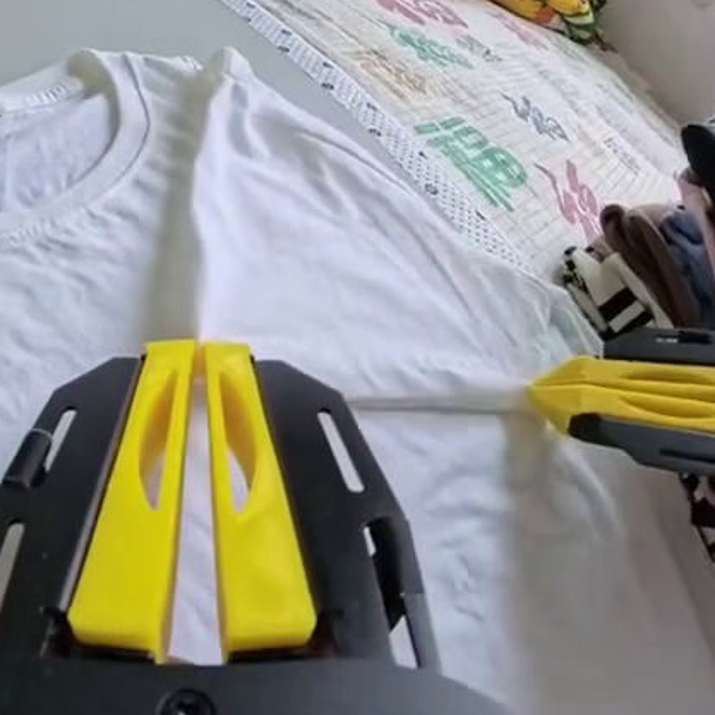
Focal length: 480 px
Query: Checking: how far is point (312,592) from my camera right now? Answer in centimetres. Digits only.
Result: 6.7
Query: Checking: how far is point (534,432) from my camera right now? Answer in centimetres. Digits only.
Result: 25.6
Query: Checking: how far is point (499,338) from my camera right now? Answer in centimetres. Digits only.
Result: 27.4
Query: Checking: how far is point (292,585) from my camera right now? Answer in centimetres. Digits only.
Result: 6.8
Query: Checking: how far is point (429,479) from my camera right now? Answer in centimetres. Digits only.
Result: 21.5
